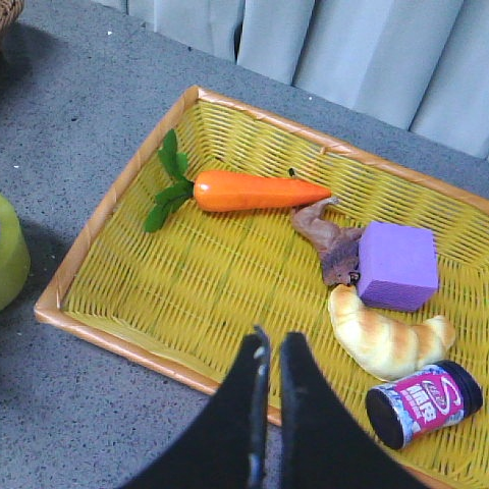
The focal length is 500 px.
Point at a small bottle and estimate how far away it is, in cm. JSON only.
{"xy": [432, 399], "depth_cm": 38.2}
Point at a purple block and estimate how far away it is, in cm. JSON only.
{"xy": [397, 262], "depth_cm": 44.0}
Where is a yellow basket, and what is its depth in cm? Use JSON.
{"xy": [171, 297], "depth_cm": 44.1}
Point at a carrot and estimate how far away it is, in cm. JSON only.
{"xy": [219, 191], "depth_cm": 47.3}
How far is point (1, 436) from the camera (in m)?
0.36
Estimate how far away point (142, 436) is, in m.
0.38
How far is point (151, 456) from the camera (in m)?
0.38
